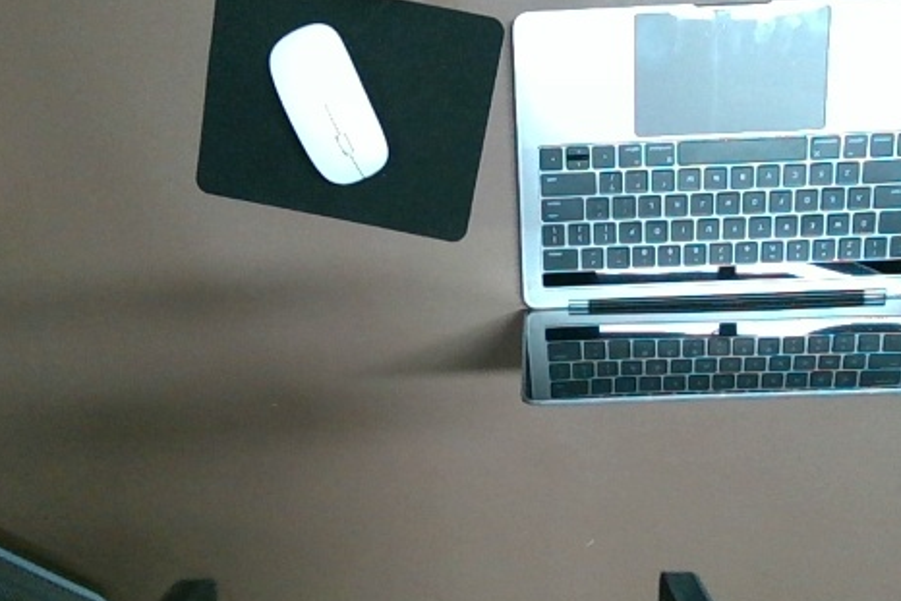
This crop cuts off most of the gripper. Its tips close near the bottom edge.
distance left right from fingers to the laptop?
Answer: My estimate is 183 mm right.
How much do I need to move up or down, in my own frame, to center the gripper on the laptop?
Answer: Around 133 mm up, I think.
